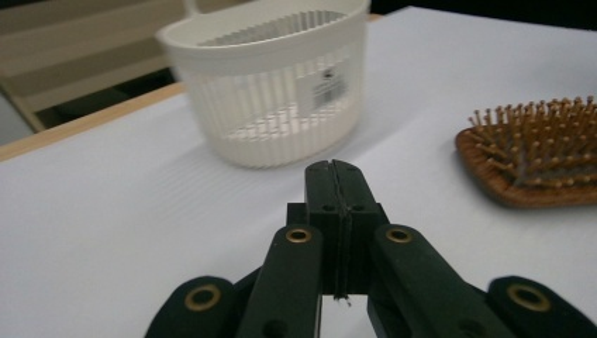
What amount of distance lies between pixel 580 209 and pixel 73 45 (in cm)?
142.5

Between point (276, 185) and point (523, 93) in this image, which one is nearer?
point (276, 185)

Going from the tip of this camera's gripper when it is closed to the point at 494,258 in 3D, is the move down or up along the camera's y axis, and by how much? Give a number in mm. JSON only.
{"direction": "down", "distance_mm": 42}

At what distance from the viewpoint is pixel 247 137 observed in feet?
0.739

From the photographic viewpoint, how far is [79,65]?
3.742 feet

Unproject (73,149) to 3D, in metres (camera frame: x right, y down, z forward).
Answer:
(-0.230, -0.020, 0.309)

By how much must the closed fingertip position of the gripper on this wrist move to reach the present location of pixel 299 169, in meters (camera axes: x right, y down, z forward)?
(-0.010, -0.007, 0.131)

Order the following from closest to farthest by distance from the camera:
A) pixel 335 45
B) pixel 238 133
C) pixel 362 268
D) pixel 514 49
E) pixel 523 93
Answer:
pixel 362 268 → pixel 335 45 → pixel 238 133 → pixel 523 93 → pixel 514 49

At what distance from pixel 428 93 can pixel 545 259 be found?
7.77 inches

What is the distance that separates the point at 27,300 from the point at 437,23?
1.878ft

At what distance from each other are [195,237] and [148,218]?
45 millimetres

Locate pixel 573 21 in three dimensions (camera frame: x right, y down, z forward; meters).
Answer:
(0.854, -0.459, 0.948)

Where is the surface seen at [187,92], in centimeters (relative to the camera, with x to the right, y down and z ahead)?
(-8.4, -5.8, 22.9)

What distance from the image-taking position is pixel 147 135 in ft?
1.030

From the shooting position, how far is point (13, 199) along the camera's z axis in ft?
0.843

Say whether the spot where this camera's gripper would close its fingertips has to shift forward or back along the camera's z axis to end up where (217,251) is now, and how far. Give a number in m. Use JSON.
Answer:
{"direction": "forward", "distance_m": 0.079}

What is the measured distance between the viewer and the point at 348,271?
0.217 ft

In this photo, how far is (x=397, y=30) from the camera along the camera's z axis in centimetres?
47.5

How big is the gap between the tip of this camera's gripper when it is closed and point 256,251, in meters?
0.094

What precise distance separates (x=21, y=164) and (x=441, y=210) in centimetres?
38.0

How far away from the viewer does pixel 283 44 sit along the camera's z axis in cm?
18.4

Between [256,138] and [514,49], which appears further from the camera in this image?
[514,49]

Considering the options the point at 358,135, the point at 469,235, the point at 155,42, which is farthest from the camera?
the point at 155,42

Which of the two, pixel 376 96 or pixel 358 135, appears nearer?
pixel 358 135

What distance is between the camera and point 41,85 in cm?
110.1

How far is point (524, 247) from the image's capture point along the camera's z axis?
0.170 m

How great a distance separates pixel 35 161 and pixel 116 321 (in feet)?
0.754
